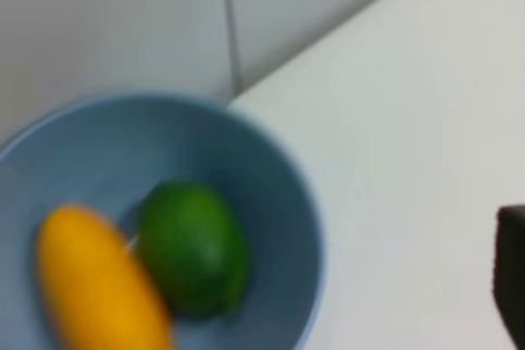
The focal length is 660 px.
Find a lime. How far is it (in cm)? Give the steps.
Location: (191, 244)
Opposite edges: (156, 187), (232, 310)
Apparent span = sqrt((232 - 156)^2 + (310 - 187)^2) = 145 px
Actual span: about 8.7 cm
Depth = focal length * actual span / apparent span = 660 * 8.7 / 145 = 39.6 cm
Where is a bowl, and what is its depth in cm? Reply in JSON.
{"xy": [99, 153], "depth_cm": 43.0}
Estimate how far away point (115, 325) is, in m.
0.338
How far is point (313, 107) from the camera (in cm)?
49.9
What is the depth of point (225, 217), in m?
0.404
